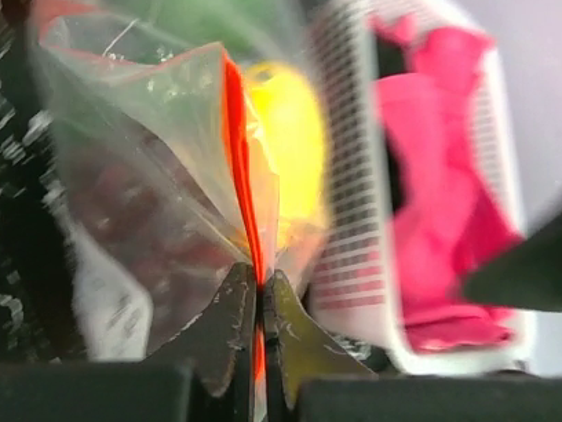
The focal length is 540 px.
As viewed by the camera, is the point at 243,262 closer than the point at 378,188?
Yes

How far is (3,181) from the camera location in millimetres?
299

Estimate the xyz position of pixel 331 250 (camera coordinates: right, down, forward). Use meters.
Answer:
(0.040, 0.031, 0.432)

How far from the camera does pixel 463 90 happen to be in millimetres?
547

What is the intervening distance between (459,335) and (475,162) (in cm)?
18.8

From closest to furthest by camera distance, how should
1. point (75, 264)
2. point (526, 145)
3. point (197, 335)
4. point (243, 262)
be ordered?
point (197, 335), point (243, 262), point (75, 264), point (526, 145)

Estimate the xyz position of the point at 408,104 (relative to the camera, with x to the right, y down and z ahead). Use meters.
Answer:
(0.098, -0.082, 0.414)

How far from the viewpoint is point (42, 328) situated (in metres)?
0.300

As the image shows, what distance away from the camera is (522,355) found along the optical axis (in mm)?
497

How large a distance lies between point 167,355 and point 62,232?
0.852 ft

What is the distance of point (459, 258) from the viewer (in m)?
0.553

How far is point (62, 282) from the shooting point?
314mm

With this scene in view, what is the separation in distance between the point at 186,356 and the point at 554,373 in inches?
31.61

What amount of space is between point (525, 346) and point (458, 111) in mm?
235

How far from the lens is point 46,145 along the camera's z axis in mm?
321

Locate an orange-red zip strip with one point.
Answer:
(237,155)

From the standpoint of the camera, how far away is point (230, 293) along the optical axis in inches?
4.79

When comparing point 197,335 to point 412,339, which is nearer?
point 197,335
